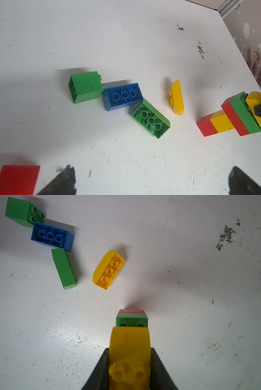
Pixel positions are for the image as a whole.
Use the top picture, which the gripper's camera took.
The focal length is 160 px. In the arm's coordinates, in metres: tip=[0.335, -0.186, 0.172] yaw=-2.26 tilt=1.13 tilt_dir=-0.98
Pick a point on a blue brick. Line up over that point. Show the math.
Blue brick: pixel (123, 96)
Going straight down, the gripper lands at: (88, 185)
Gap right in the image ≈ 0.029 m
Gap up in the image ≈ 0.126 m
Image right, in the arm's axes = (cos(yaw), sin(yaw)) = (cos(-2.26), sin(-2.26)) = (-0.636, -0.772)
Image up, in the arm's axes = (-sin(yaw), cos(yaw)) = (0.772, -0.636)
Move = gap right · image right + gap up · image up = 0.029 · (-0.636, -0.772) + 0.126 · (0.772, -0.636) = (0.079, -0.103) m
New position = tip + move = (0.335, -0.186) + (0.079, -0.103) = (0.414, -0.289) m
Length of the move = √(0.079² + (-0.103)²) = 0.130 m
Lined up to begin with (within 0.02 m)? 0.130 ≥ 0.02, so no
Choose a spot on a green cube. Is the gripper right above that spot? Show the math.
Green cube: pixel (84, 87)
Going straight down, the gripper lands at: (88, 185)
Gap right in the image ≈ -0.038 m
Gap up in the image ≈ 0.110 m
Image right, in the arm's axes = (cos(yaw), sin(yaw)) = (cos(-2.26), sin(-2.26)) = (-0.636, -0.772)
Image up, in the arm's axes = (-sin(yaw), cos(yaw)) = (0.772, -0.636)
Move = gap right · image right + gap up · image up = -0.038 · (-0.636, -0.772) + 0.110 · (0.772, -0.636) = (0.109, -0.041) m
New position = tip + move = (0.335, -0.186) + (0.109, -0.041) = (0.444, -0.227) m
Length of the move = √(0.109² + (-0.041)²) = 0.116 m
Lined up (within 0.02 m)? 0.116 ≥ 0.02, so no
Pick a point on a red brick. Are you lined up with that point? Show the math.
Red brick: pixel (12, 188)
Going straight down, the gripper lands at: (88, 185)
Gap right in the image ≈ -0.077 m
Gap up in the image ≈ -0.005 m
Image right, in the arm's axes = (cos(yaw), sin(yaw)) = (cos(-2.26), sin(-2.26)) = (-0.636, -0.772)
Image up, in the arm's axes = (-sin(yaw), cos(yaw)) = (0.772, -0.636)
Move = gap right · image right + gap up · image up = -0.077 · (-0.636, -0.772) + (-0.005) · (0.772, -0.636) = (0.045, 0.063) m
New position = tip + move = (0.335, -0.186) + (0.045, 0.063) = (0.380, -0.123) m
Length of the move = √(0.045² + 0.063²) = 0.077 m
Lined up (within 0.02 m)? 0.077 ≥ 0.02, so no
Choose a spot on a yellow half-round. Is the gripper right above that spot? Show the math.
Yellow half-round: pixel (178, 98)
Going straight down, the gripper lands at: (88, 185)
Gap right in the image ≈ 0.137 m
Gap up in the image ≈ 0.142 m
Image right, in the arm's axes = (cos(yaw), sin(yaw)) = (cos(-2.26), sin(-2.26)) = (-0.636, -0.772)
Image up, in the arm's axes = (-sin(yaw), cos(yaw)) = (0.772, -0.636)
Move = gap right · image right + gap up · image up = 0.137 · (-0.636, -0.772) + 0.142 · (0.772, -0.636) = (0.022, -0.196) m
New position = tip + move = (0.335, -0.186) + (0.022, -0.196) = (0.357, -0.382) m
Length of the move = √(0.022² + (-0.196)²) = 0.197 m
Lined up (within 0.02 m)? 0.197 ≥ 0.02, so no
